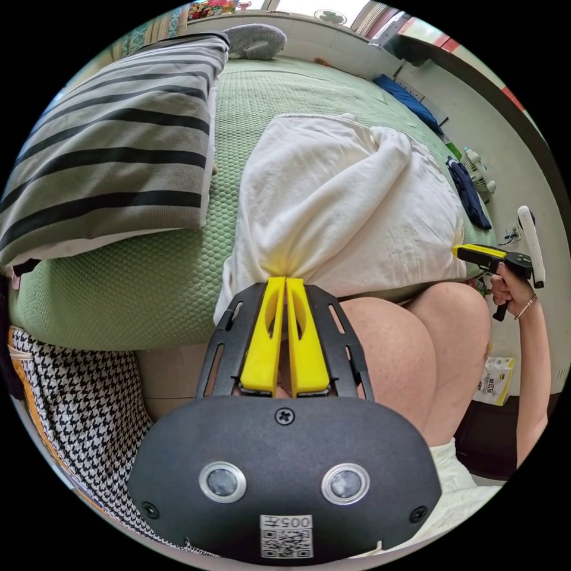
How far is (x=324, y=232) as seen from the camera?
0.14 metres

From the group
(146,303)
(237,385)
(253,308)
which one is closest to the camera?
(237,385)

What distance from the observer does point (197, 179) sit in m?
0.10

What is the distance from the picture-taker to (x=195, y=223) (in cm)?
10.7

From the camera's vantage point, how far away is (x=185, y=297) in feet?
0.43

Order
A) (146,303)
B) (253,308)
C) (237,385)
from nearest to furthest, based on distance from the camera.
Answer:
(237,385), (253,308), (146,303)

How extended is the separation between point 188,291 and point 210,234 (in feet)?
0.18

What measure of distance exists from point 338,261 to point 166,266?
15.9 cm

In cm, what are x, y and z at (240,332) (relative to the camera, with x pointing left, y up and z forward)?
(2.4, -2.1, 8.1)

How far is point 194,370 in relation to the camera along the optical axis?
454 millimetres

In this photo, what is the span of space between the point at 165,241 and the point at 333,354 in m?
0.16

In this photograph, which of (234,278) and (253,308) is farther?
(234,278)

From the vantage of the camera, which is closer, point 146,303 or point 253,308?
point 253,308

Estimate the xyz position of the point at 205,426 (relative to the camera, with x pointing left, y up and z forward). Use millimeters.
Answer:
(28, -47, 41)

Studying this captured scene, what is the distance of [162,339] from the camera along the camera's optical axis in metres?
0.14

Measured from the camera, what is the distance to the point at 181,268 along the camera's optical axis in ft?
0.42

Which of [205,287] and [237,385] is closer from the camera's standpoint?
[237,385]

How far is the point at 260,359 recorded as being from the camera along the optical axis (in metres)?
0.07

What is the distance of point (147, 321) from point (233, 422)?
0.14 metres

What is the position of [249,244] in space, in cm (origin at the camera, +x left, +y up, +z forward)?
(3.0, 3.6, 12.7)

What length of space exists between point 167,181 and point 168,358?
54.8 cm

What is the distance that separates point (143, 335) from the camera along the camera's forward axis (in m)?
0.13
